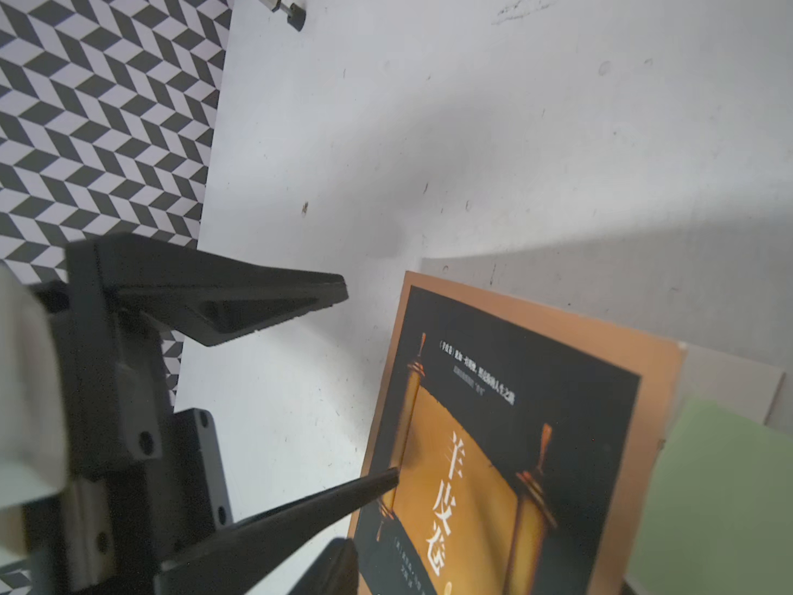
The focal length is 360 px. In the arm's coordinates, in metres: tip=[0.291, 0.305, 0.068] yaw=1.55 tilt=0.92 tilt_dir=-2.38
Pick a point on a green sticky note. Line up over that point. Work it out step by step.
Green sticky note: at (786, 536)
Spot straight below the gripper: (480, 514)
Gap right in the picture: about 0.071 m
Gap up in the picture: about 0.004 m
Picture right, in the arm's axes = (cos(yaw), sin(yaw)) = (cos(1.55), sin(1.55)) = (0.021, 1.000)
Picture up, in the arm's axes = (-sin(yaw), cos(yaw)) = (-1.000, 0.021)
Move = gap right * picture right + gap up * picture up = 0.071 * (0.021, 1.000) + 0.004 * (-1.000, 0.021) = (-0.003, 0.071) m
Goal = tip + move = (0.291, 0.305) + (-0.003, 0.071) = (0.288, 0.376) m
Distance to move = sqrt((-0.003)^2 + 0.071^2) = 0.071 m
Lined up before the move (within 0.02 m)? 0.071 >= 0.02, so no
